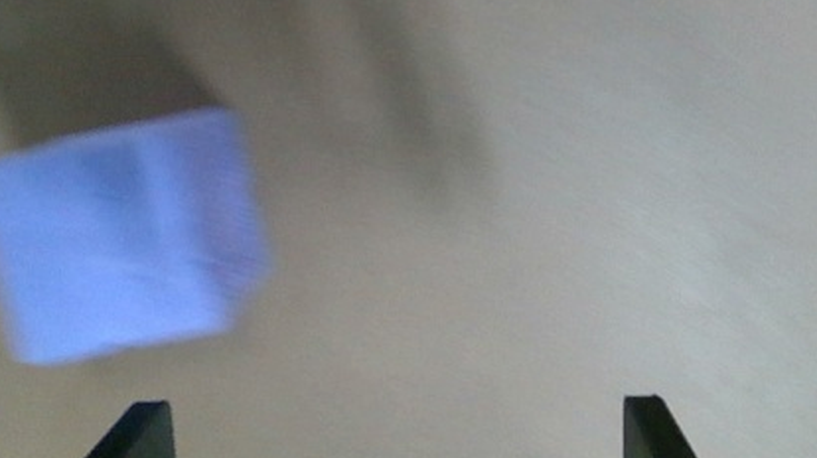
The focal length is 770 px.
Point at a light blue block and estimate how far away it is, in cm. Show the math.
Pixel: (119, 233)
Edges: (95, 130), (142, 344)
Size in the image = sqrt((142 - 95)^2 + (344 - 130)^2) = 219 px
Actual size: about 6.2 cm
Distance = focal length * actual size / size in the image = 770 * 6.2 / 219 = 21.8 cm
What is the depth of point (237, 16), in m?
0.259
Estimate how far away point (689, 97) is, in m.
0.263
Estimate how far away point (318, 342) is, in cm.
27.5
